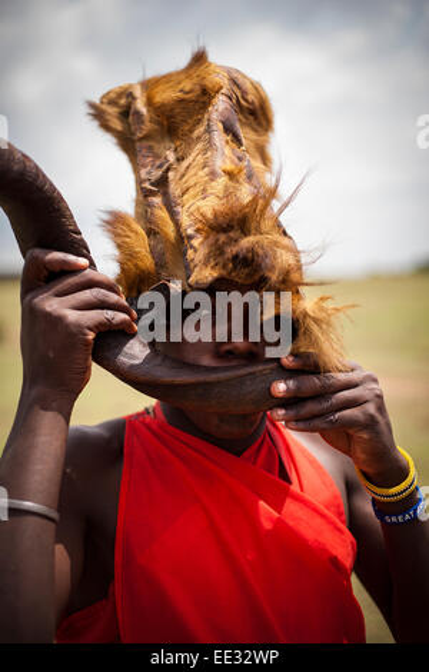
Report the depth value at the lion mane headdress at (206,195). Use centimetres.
68.1
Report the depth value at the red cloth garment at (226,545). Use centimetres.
79.0
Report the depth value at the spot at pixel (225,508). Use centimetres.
81.7
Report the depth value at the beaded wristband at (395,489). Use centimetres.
79.4
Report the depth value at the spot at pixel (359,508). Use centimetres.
96.8
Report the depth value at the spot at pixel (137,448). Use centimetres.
86.9
